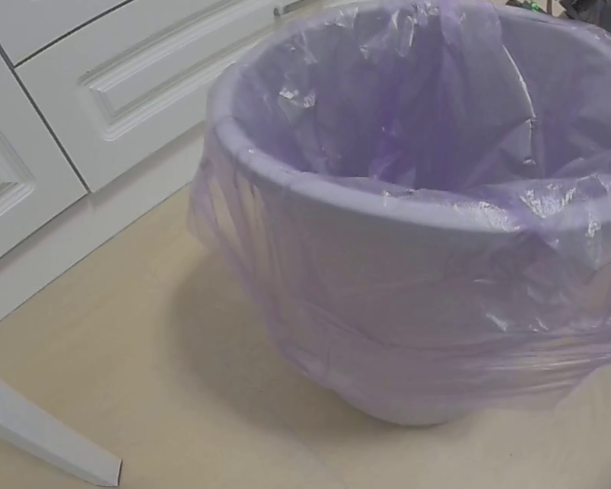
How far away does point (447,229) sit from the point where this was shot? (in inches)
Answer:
I'd say 4.9 inches.
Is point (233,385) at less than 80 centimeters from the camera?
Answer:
Yes
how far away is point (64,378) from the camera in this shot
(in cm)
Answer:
Roughly 35.5 centimeters from the viewpoint.
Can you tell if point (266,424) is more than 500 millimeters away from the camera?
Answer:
No
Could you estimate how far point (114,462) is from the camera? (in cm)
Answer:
Estimated at 27.8 centimeters.
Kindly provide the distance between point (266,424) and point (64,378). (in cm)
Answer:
~23.2 centimeters
